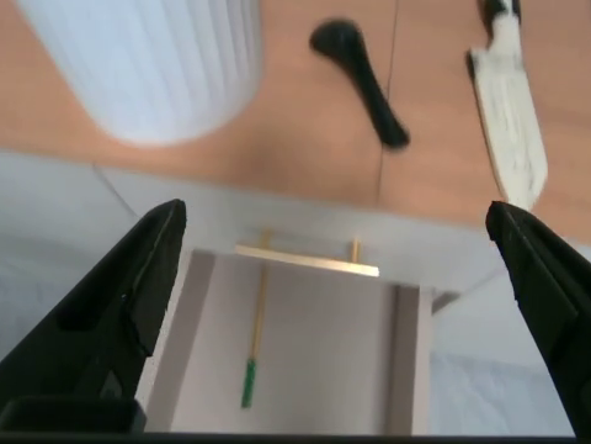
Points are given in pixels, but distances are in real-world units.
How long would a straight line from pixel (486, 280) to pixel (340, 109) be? Approximately 0.277 metres.
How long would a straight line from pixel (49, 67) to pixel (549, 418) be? Approximately 1.145 metres.
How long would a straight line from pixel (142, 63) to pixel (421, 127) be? Approximately 0.222 metres.
